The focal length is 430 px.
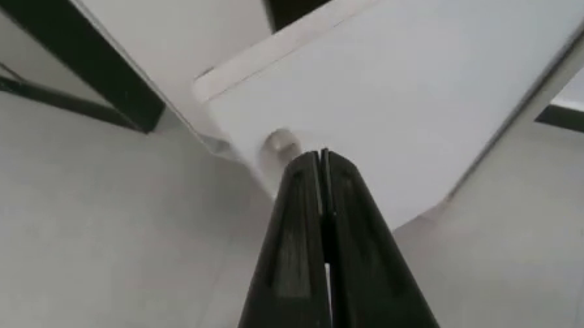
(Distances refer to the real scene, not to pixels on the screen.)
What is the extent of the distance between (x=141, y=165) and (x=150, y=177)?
0.044m

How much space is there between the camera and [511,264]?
2.845 ft

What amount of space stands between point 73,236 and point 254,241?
492 millimetres

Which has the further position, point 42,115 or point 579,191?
point 42,115

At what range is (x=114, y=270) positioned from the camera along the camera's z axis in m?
1.037

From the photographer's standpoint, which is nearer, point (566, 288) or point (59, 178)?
point (566, 288)

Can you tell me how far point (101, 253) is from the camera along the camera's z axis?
3.472 ft

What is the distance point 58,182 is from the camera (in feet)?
3.753

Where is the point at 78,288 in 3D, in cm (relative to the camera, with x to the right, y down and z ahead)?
(-53.9, 31.4, 104.7)

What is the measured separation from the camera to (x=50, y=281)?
1.069 meters

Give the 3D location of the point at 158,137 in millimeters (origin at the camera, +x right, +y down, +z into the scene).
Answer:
(-353, -69, 1117)

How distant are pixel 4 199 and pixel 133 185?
0.401 metres

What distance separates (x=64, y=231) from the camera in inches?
43.19

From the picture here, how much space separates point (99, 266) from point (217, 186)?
0.361 m

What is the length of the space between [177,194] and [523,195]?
0.794 metres

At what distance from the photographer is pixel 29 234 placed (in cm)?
111.8

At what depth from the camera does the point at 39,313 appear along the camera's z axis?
105.3 cm

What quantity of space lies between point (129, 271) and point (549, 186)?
3.209 ft

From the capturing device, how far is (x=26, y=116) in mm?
1230

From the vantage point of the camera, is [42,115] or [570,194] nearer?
[570,194]

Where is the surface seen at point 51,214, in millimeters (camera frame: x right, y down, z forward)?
(-645, 135, 1120)
